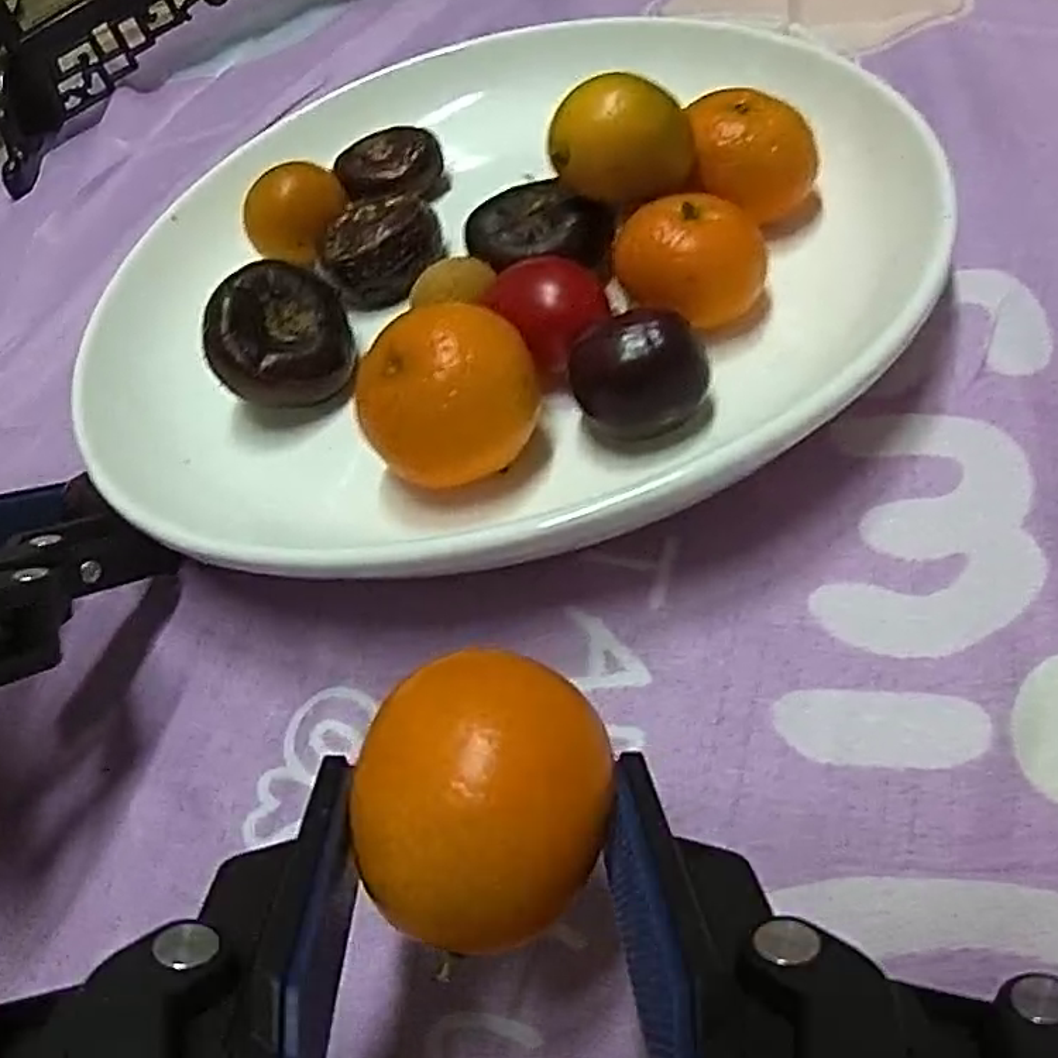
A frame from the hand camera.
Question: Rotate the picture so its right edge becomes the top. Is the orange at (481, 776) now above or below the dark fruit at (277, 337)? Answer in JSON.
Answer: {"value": "above"}

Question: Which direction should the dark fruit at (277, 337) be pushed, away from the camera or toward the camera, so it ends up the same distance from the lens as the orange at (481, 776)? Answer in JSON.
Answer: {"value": "toward the camera"}

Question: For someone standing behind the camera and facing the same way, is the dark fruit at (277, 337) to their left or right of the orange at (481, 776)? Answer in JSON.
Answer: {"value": "left"}

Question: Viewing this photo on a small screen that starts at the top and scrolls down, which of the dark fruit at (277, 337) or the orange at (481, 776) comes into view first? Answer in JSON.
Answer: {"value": "the dark fruit"}

